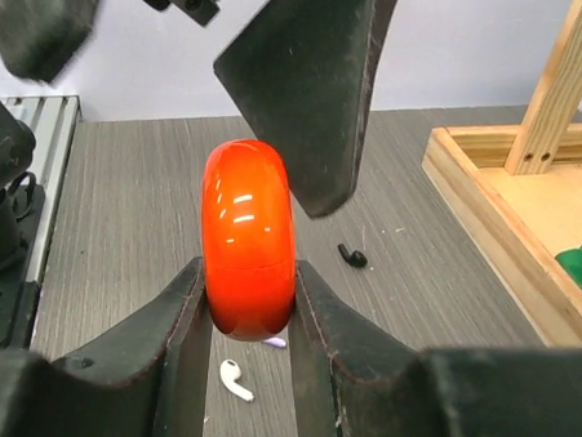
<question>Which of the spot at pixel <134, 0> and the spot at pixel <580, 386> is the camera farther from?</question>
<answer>spot at pixel <134, 0></answer>
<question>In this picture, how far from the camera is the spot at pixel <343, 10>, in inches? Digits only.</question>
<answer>5.5</answer>
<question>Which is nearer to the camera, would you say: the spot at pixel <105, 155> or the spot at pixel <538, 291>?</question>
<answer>spot at pixel <538, 291></answer>
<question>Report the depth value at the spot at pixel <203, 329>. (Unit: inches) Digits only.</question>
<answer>4.8</answer>
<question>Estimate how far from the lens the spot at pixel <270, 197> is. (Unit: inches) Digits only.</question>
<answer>4.3</answer>
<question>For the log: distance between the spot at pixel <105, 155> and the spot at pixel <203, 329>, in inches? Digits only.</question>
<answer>19.5</answer>
